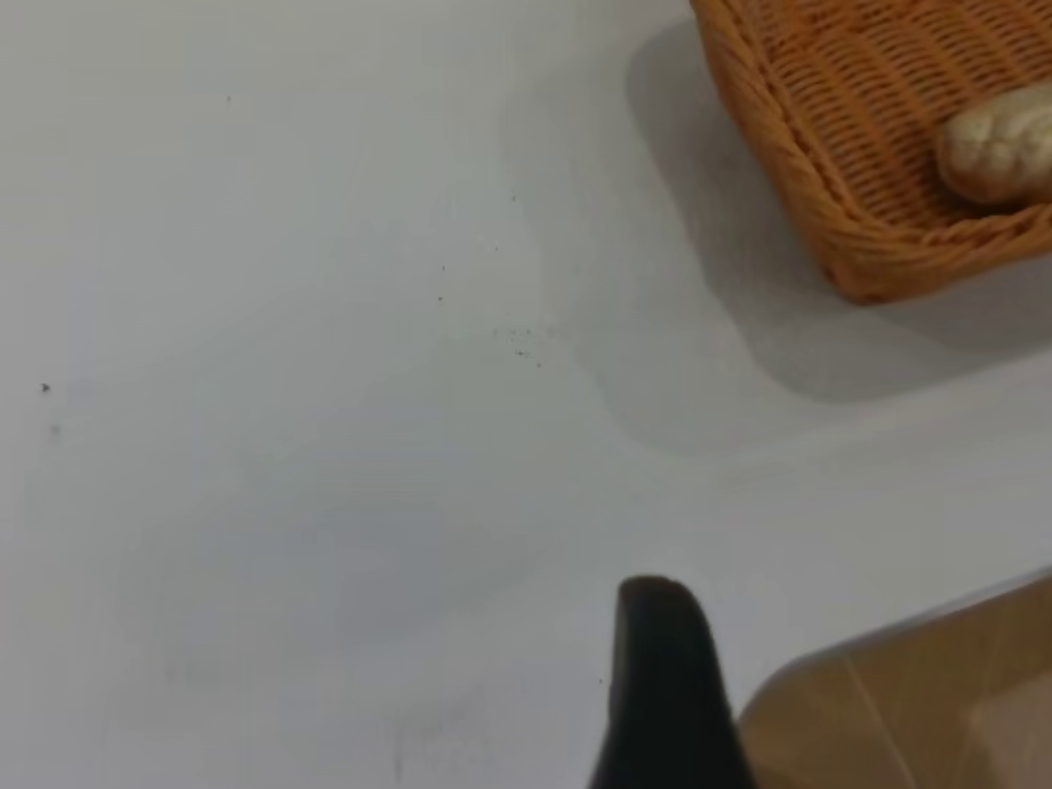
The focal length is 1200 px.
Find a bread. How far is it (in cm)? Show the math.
Location: (1002, 151)
Endpoints: (1003, 94), (1003, 204)
Span in pixels = 204 − 94 = 110 px
Physical span ≈ 4.2 cm
Distance = focal length × physical span ÷ span in pixels = 1200 × 4.2 ÷ 110 = 45.8 cm
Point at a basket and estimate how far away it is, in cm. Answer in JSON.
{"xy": [855, 22], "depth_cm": 53.6}
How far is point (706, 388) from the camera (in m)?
0.475
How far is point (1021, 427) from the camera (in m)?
0.460
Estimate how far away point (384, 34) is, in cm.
57.1
